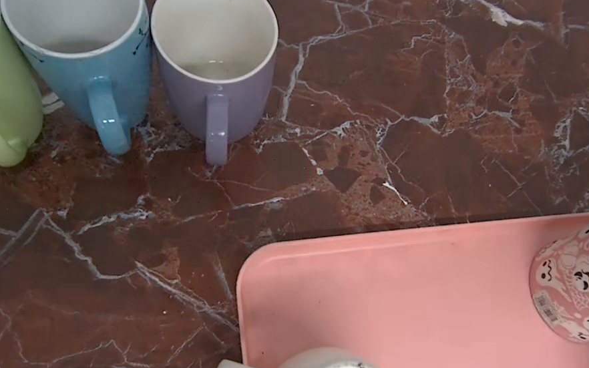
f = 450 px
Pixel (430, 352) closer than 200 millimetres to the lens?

no

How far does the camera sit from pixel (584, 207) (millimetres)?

roughly 421 millimetres

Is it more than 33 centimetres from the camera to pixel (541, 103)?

yes

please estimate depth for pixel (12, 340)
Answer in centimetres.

roughly 30.7 centimetres

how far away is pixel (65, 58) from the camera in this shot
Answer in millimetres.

roughly 284 millimetres

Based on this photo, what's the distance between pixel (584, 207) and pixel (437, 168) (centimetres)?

roughly 15.2 centimetres

